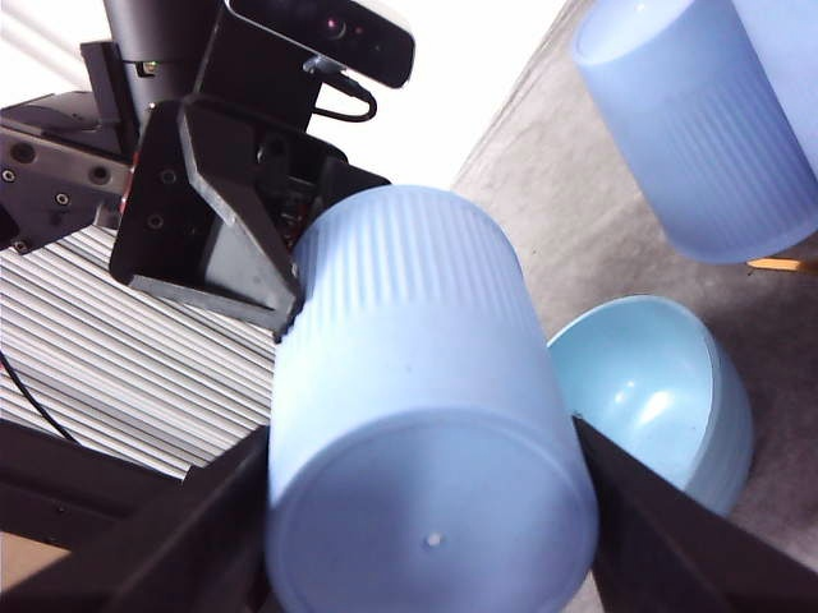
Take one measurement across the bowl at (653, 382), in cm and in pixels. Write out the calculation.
Physical size ≈ 9.9 cm
Edges: (574, 321), (751, 448)
Size in the image = √((751 - 574)² + (448 - 321)²) = 218 px
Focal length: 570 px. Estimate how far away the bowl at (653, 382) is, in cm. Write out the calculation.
Depth = focal length × physical size / size in the image = 570 × 9.9 / 218 = 25.9 cm
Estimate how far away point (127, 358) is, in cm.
91.7
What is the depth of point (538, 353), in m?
0.107
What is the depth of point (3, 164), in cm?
21.4
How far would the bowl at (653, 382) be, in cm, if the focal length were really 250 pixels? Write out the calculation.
Depth = focal length × physical size / size in the image = 250 × 9.9 / 218 = 11.4 cm
